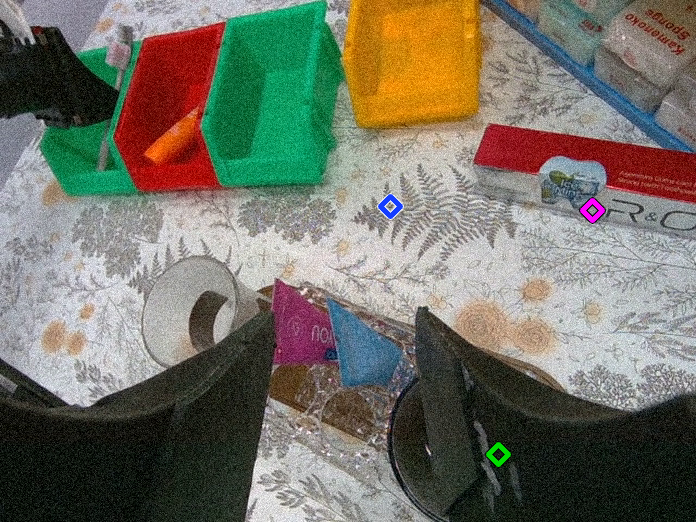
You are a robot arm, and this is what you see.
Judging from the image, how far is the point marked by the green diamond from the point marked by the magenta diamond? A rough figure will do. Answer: 34 centimetres
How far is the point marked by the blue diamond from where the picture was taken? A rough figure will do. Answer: 43 centimetres
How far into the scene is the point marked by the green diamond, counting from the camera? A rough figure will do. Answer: 7 centimetres
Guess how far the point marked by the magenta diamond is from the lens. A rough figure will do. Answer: 35 centimetres
